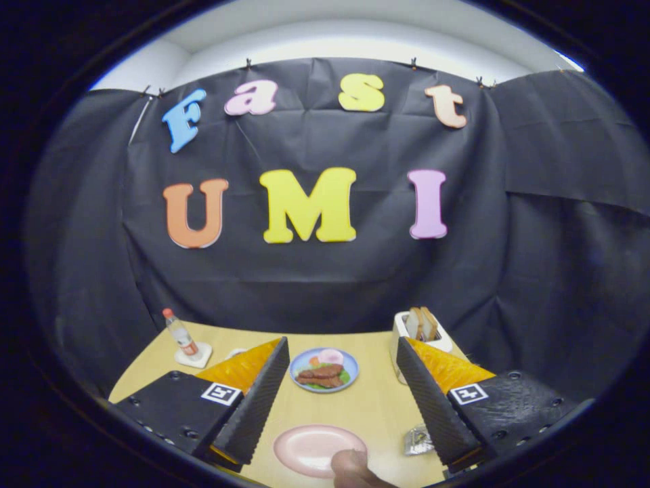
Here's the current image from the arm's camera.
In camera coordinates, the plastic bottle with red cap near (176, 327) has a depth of 0.44 metres.
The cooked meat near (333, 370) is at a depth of 0.51 metres.
